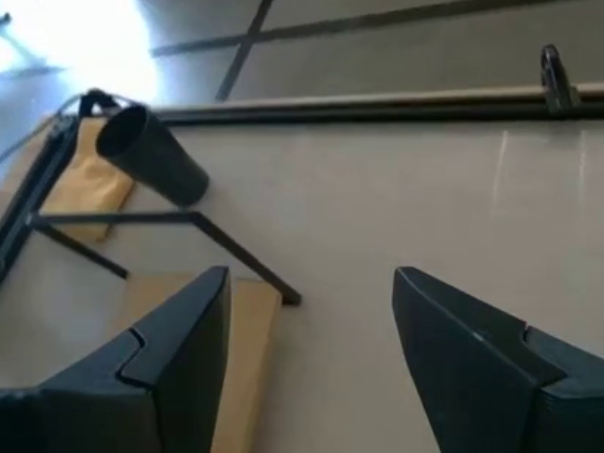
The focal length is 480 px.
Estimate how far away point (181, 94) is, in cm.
239.9
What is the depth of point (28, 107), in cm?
314.8
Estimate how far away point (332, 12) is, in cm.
217.3
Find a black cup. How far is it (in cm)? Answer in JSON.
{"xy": [137, 142], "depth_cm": 50.8}
